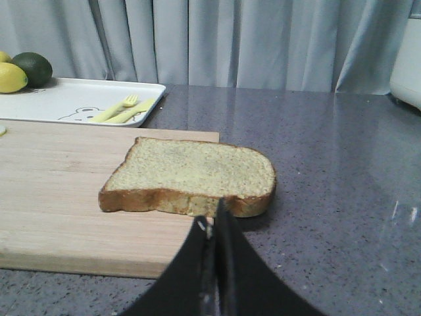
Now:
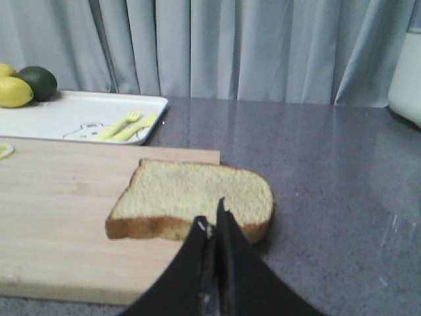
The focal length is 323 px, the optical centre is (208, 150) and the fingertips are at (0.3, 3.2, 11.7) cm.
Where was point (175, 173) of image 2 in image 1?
[172, 150]
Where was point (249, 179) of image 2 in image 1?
[249, 156]
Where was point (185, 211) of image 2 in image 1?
[183, 184]
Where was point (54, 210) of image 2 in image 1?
[45, 185]
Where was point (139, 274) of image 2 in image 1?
[134, 244]
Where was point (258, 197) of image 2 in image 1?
[259, 172]
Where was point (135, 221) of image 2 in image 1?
[130, 193]
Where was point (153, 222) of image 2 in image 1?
[149, 195]
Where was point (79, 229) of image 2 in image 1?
[71, 202]
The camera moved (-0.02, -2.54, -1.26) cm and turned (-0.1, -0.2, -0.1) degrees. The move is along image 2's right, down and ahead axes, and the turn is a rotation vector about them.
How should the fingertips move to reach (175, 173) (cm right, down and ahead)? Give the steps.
Same point in image 1: (172, 150)
Lens distortion: small
Corrected for the turn = (172, 150) rotated by (0.1, 0.2, 0.1) degrees = (173, 149)
Disparity in y = 149 - 173 = -24 px
Pixels from centre = 149 - 150 = -1 px
Depth = (focal length * move down - pixels from centre * move ahead) / disparity = (323 * (-2.54) - (-1) * (-1.26)) / (-24) = (-820.42 - 1.26) / (-24) = -821.68 / (-24) = 34.2 cm
Right of the camera = (x - centre x) * depth / focal length = (175 - 208) * 34.2 / 323 = -3.5 cm
Down from the camera = (y - centre y) * depth / focal length = (173 - 150) * 34.2 / 323 = 2.4 cm
Offset = (right, down, depth) - fingertips = (-3.5, 2.4, 34.2) - (0.3, 3.2, 11.7) = (-3.8, -0.8, 22.5) cm
If I closed now, would that point be between the fingertips? no
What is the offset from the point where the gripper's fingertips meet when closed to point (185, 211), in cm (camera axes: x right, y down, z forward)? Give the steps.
Same point in image 1: (183, 184)
Lens distortion: small
Corrected for the turn = (183, 184) rotated by (0.1, 0.2, 0.1) degrees = (184, 183)
Disparity in y = 183 - 211 = -28 px
Pixels from centre = 183 - 150 = 33 px
Depth = (focal length * move down - pixels from centre * move ahead) / disparity = (323 * (-2.54) - 33 * (-1.26)) / (-28) = (-820.42 - (-41.58)) / (-28) = -778.84 / (-28) = 27.8 cm
Right of the camera = (x - centre x) * depth / focal length = (185 - 208) * 27.8 / 323 = -2.0 cm
Down from the camera = (y - centre y) * depth / focal length = (211 - 150) * 27.8 / 323 = 5.3 cm
Offset = (right, down, depth) - fingertips = (-2.0, 5.3, 27.8) - (0.3, 3.2, 11.7) = (-2.3, 2.1, 16.1) cm
If I closed now, would that point be between the fingertips? no
